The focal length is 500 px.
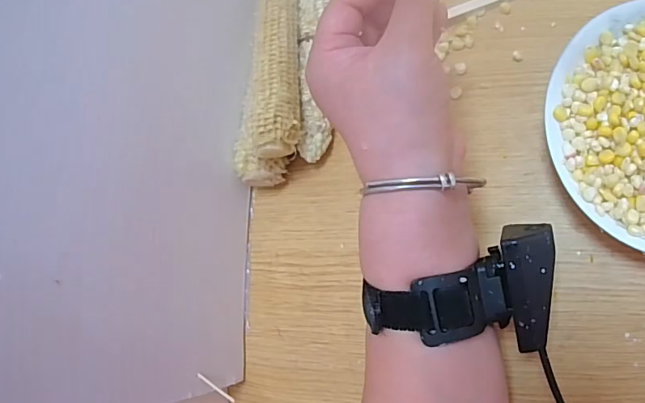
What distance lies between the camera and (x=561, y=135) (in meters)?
0.288

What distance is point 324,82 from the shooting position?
25.2 centimetres

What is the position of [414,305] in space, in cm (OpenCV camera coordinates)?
(4.5, 5.2, 24.3)

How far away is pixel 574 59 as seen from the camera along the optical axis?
0.292 m

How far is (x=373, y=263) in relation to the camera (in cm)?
25.5

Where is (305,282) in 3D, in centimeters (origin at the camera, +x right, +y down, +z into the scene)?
(-1.5, 6.4, 39.6)

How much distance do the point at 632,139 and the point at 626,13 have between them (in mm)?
96

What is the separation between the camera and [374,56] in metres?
0.233

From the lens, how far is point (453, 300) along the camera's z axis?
9.44 inches

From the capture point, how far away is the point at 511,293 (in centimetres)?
25.1

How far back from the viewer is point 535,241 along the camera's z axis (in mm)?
245

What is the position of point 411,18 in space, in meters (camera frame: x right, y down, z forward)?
(0.040, -0.091, 0.233)

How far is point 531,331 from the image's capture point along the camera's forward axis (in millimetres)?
253
